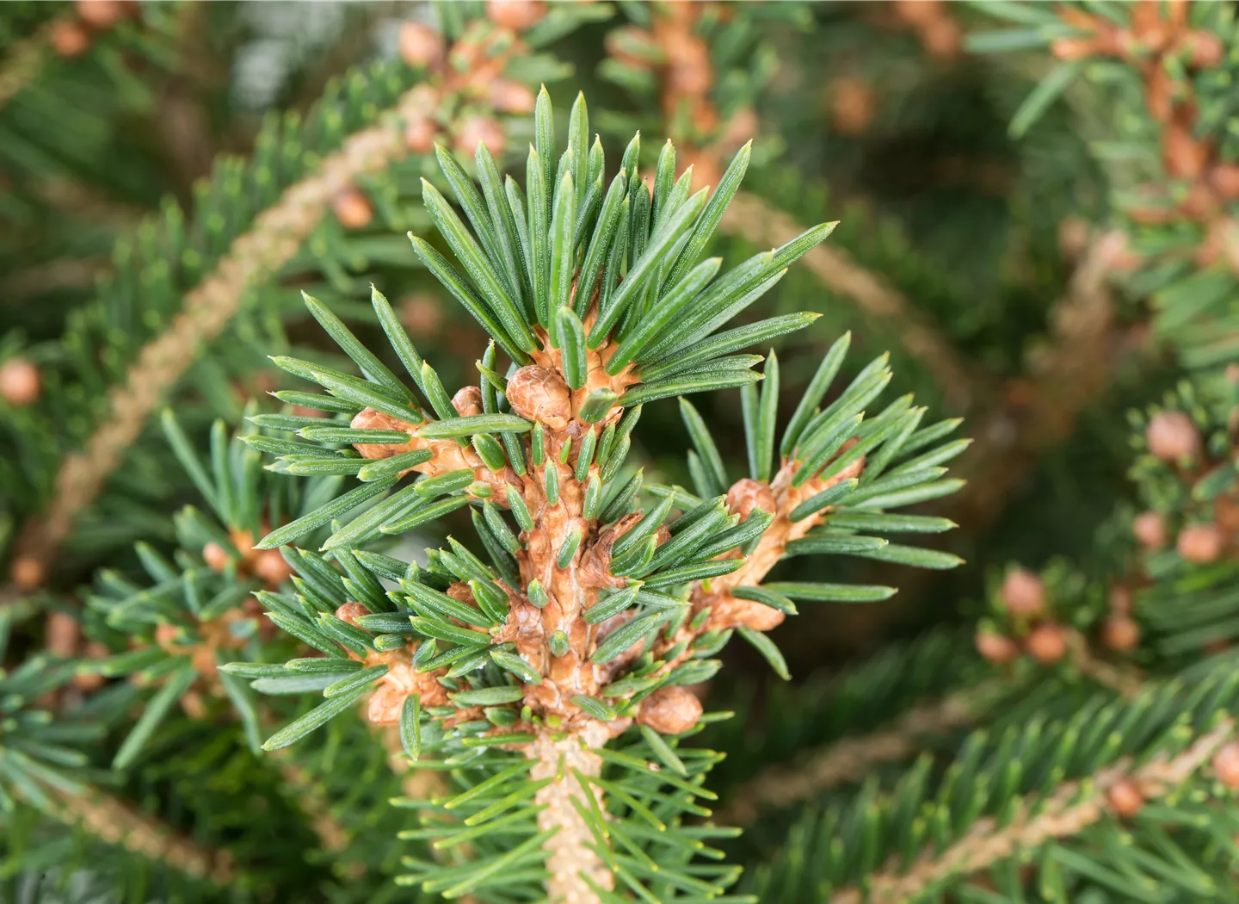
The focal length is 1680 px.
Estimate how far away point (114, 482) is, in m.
0.144
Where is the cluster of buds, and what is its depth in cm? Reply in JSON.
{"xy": [1025, 624], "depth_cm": 14.2}
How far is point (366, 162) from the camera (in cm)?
13.5
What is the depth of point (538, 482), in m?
0.101
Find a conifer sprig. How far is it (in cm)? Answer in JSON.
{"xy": [576, 518], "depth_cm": 10.1}
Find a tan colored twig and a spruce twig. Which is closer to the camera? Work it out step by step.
Tan colored twig: pixel (1039, 824), depth ≈ 12.6 cm
Spruce twig: pixel (856, 755), depth ≈ 15.0 cm
Comparison: 12.6 < 15.0
Closer: tan colored twig
